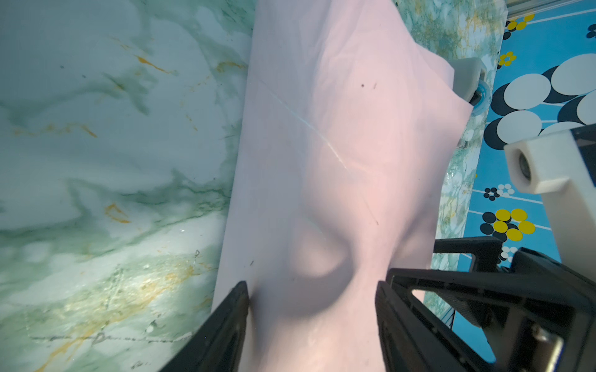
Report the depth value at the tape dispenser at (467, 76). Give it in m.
0.270 m
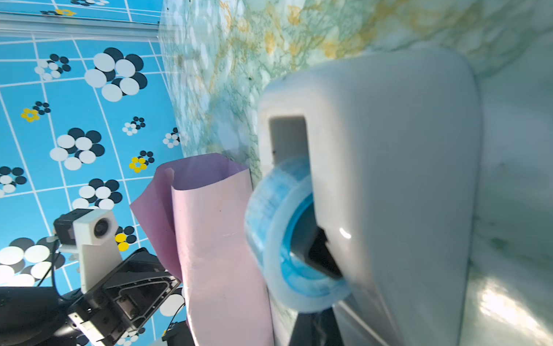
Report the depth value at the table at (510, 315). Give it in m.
0.067 m
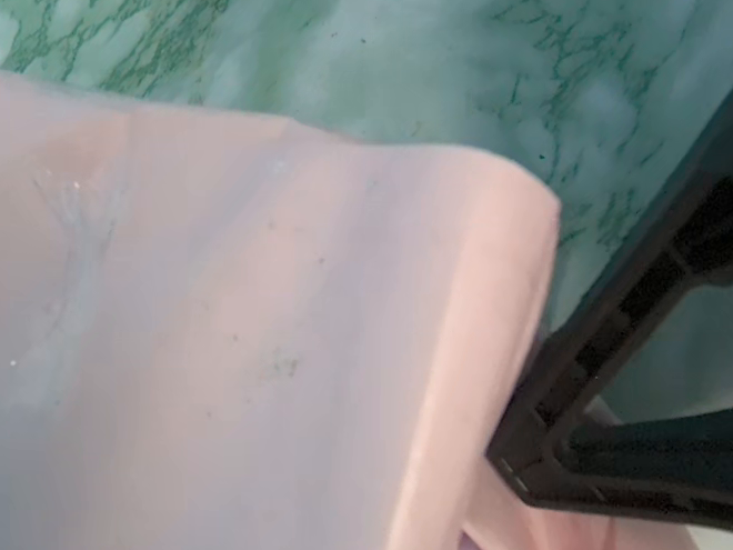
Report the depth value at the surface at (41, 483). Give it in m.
0.095 m
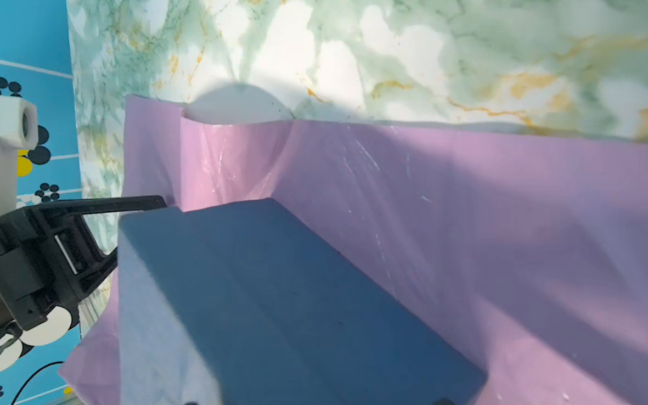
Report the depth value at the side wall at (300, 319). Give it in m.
0.126 m
